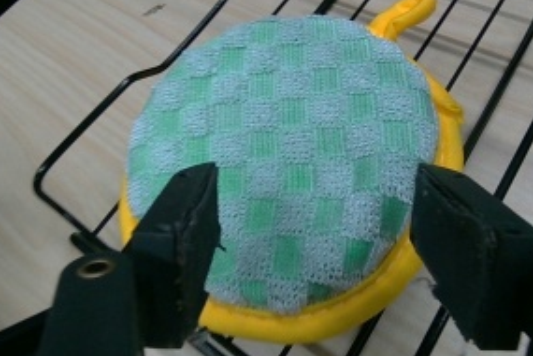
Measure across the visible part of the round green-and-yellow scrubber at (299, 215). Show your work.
Real size ~ 11.2 cm
Edge pixels: (264, 20), (321, 337)
Apparent size = sqrt((321 - 264)**2 + (337 - 20)**2) = 322 px
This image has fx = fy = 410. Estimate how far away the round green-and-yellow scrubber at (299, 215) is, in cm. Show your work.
Depth = focal length * real size / apparent size = 410 * 11.2 / 322 = 14.3 cm
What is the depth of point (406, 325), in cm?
15.9
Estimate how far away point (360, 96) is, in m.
0.130
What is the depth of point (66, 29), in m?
0.276
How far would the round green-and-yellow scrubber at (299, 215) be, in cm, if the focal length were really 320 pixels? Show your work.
Depth = focal length * real size / apparent size = 320 * 11.2 / 322 = 11.1 cm
